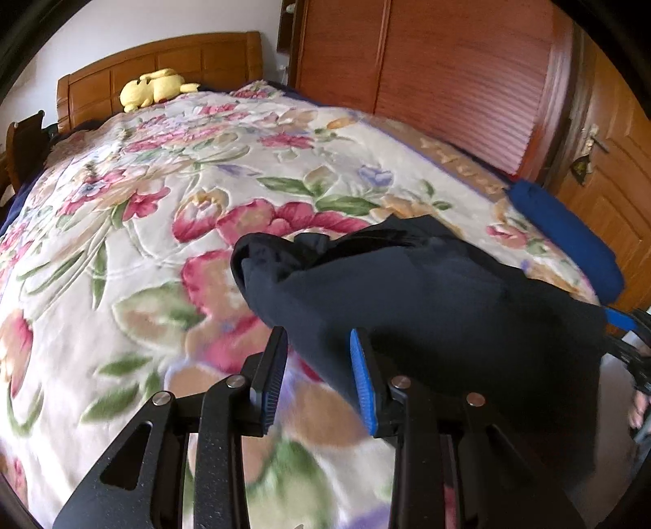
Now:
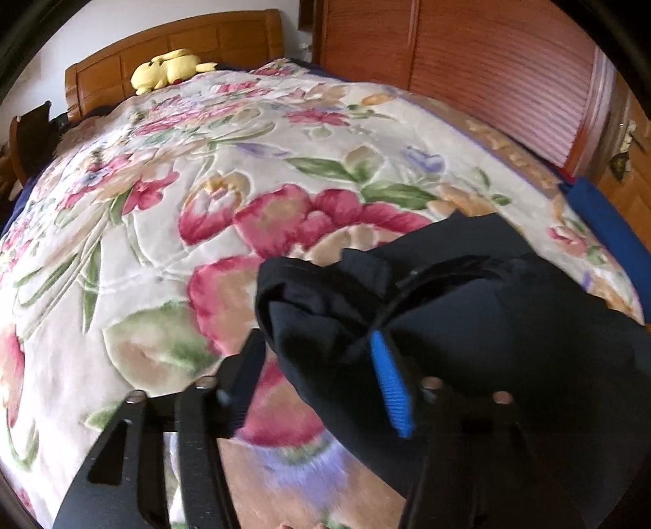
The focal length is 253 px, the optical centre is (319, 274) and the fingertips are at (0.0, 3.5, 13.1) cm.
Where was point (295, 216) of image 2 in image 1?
[262, 223]
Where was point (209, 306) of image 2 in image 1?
[198, 284]
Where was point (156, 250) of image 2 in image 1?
[156, 247]
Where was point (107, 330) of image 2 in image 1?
[115, 305]
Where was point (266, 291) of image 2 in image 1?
[237, 251]
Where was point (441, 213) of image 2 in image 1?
[380, 217]
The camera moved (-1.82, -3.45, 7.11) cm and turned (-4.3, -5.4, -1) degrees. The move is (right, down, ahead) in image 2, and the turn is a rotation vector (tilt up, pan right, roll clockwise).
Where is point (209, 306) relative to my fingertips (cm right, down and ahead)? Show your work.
In image 1: (198, 284)
Lens distortion: small
Corrected for the turn = (198, 284) rotated by (4.3, 5.4, 1) degrees = (226, 263)
Disparity in y = 263 - 306 = -43 px
Pixels from centre = 263 - 274 = -11 px
Depth = (focal length × move down - pixels from centre × move ahead) / disparity = (253 × (-3.45) - (-11) × 7.11) / (-43) = (-872.85 - (-78.21)) / (-43) = -794.64 / (-43) = 18.5 cm
Right of the camera ≈ -8.7 cm
Down from the camera ≈ 2.5 cm
Offset = (right, down, depth) - fingertips = (-8.7, 2.5, 18.5) - (0.0, 3.5, 13.1) = (-8.7, -1.0, 5.4) cm
Would closing now pinch that exact spot? no
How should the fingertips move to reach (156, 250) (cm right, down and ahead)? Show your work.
In image 1: (156, 247)
Lens distortion: too large to triangulate
Depth by eye ≈ 21.1 cm
Right of the camera ≈ -16.1 cm
Down from the camera ≈ -2.4 cm
Offset = (right, down, depth) - fingertips = (-16.1, -2.4, 21.1) - (0.0, 3.5, 13.1) = (-16.1, -5.9, 8.0) cm
Would closing now pinch that exact spot? no
